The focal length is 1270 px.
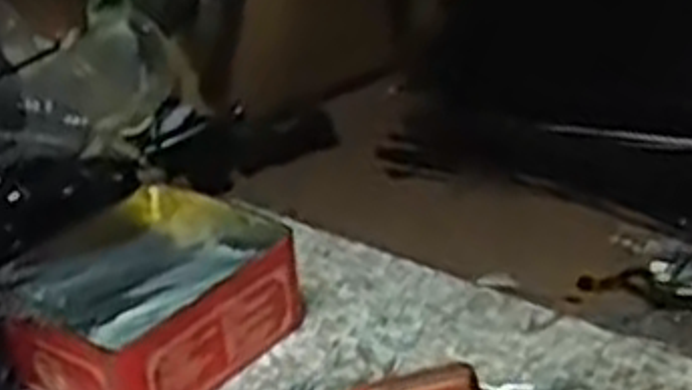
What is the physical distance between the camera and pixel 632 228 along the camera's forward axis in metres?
0.715

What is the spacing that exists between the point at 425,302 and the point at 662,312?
12.1 centimetres

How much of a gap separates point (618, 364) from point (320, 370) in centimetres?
13.1

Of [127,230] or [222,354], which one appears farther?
[127,230]

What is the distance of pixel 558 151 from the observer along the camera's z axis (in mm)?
752

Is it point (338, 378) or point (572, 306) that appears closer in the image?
point (338, 378)

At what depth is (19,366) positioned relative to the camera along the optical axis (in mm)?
562

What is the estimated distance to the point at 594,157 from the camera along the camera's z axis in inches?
29.11

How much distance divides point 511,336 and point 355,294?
0.282ft

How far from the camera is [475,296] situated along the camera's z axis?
611mm

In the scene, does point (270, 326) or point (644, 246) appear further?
point (644, 246)

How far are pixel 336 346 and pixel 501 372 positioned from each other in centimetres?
7.9

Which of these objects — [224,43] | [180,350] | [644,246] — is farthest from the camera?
[224,43]

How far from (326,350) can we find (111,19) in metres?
0.368

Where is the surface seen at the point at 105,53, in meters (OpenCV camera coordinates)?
(-0.169, -0.100, 0.891)

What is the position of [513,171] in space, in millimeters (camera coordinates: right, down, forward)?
(100, -14, 769)

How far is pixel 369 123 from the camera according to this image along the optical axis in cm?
82.1

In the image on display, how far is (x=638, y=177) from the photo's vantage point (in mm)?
726

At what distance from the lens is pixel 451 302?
0.615 m

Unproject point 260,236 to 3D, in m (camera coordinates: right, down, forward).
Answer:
(-0.041, 0.020, 0.615)

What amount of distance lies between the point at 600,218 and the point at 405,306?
0.171 m

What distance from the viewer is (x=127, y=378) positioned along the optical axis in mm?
524

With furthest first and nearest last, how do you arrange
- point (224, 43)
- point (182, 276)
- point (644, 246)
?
point (224, 43)
point (644, 246)
point (182, 276)
